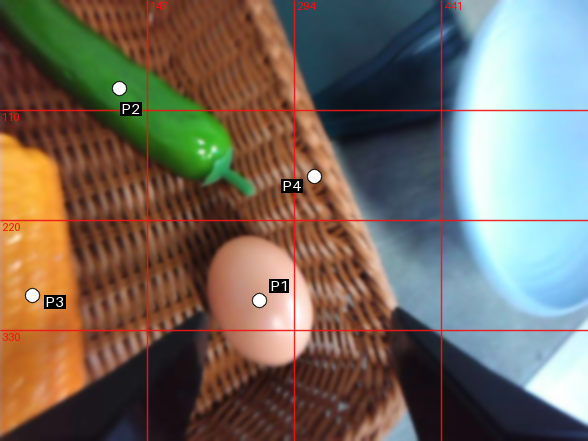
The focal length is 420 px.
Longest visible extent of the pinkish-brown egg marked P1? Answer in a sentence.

It measures roughly 6.0 cm.

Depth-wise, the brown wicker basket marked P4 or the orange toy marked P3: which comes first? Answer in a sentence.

It's the orange toy.

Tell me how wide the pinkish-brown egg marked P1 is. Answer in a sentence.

It measures about 4.2 cm.

